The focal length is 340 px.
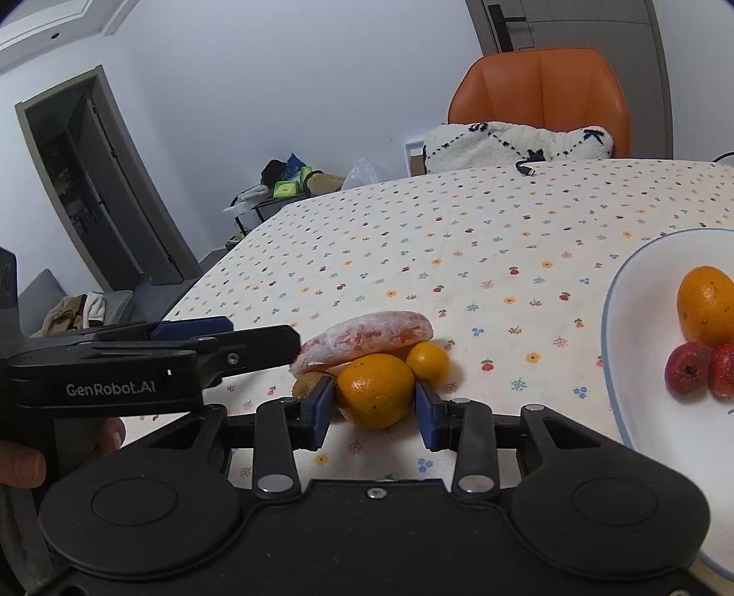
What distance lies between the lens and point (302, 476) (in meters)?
0.159

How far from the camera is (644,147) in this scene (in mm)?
1130

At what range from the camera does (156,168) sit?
6.915ft

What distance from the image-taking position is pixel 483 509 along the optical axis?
50 mm

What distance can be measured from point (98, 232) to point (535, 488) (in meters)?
4.078

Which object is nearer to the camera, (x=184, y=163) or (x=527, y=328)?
(x=527, y=328)

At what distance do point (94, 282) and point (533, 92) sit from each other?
2.576 meters

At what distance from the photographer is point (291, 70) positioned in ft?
4.844

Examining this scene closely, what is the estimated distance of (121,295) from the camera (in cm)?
129.2

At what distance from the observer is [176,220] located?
2.392 meters

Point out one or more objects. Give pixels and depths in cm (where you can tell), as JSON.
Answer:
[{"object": "large orange", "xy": [375, 390], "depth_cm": 13.6}, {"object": "small tangerine", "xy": [428, 362], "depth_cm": 17.0}, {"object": "pink peeled citrus segment", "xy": [367, 339], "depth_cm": 17.2}, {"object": "kiwi", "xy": [308, 385]}, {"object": "white bowl", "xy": [642, 367], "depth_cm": 12.2}]

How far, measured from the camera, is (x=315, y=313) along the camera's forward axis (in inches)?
10.67

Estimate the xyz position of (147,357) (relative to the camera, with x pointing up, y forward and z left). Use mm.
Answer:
(-17, 89, 72)

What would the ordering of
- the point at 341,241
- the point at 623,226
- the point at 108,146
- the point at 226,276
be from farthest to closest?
the point at 108,146 → the point at 226,276 → the point at 341,241 → the point at 623,226

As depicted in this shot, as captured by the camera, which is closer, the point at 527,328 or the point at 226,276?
the point at 527,328

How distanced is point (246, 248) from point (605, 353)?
17.73 inches

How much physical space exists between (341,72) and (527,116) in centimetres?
113.6

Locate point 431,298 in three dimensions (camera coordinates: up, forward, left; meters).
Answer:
(0.003, 0.240, -0.038)
